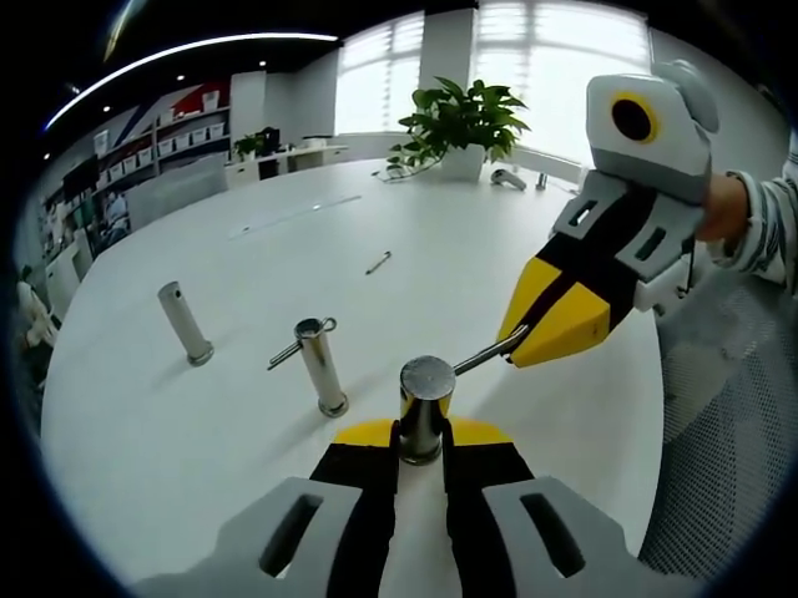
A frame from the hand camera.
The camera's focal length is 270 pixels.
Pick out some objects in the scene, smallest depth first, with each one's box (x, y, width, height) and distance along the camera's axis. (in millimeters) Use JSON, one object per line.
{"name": "green potted plant", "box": [388, 77, 141, 105], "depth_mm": 649}
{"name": "white desk", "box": [226, 146, 122, 43], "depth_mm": 1987}
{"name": "green potted plant", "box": [233, 135, 30, 26], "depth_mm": 2164}

